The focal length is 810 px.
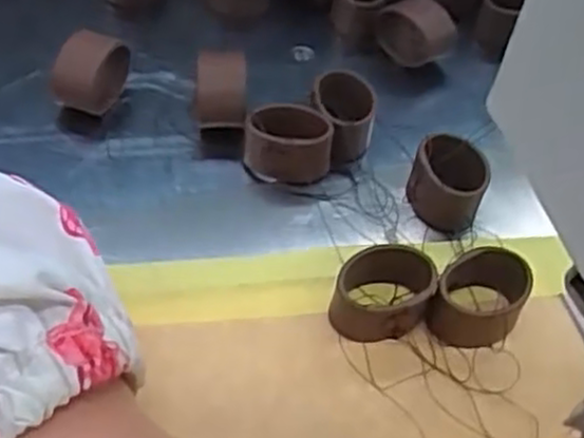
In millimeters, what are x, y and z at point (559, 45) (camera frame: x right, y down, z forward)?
(49, -32, 150)

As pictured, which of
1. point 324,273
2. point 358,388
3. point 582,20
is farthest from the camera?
point 324,273

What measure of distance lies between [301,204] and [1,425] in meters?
0.148

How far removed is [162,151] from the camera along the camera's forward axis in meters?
0.298

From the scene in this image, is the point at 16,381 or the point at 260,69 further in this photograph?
the point at 260,69

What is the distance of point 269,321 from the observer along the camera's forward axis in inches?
9.75

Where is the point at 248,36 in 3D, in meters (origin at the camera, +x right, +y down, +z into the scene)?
(-0.019, -0.081, 0.356)

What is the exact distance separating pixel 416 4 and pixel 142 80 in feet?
0.397

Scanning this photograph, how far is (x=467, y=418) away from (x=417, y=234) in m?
0.070

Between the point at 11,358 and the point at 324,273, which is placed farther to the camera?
the point at 324,273

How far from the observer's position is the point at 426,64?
0.345m

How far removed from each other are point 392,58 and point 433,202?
9.3 cm

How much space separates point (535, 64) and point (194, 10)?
24.6cm

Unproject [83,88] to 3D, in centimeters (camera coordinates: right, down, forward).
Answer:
(-8.0, -5.0, 30.6)

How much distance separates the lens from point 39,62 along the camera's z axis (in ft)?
1.055

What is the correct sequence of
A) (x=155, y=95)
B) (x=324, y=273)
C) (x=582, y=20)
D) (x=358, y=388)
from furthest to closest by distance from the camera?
(x=155, y=95) → (x=324, y=273) → (x=358, y=388) → (x=582, y=20)

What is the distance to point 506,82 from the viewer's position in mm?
144

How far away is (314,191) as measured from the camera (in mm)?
289

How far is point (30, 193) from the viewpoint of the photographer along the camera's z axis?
202 millimetres

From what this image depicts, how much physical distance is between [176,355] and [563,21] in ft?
0.465

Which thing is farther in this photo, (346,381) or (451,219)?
(451,219)

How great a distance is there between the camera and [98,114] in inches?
11.78

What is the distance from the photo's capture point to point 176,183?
296 millimetres
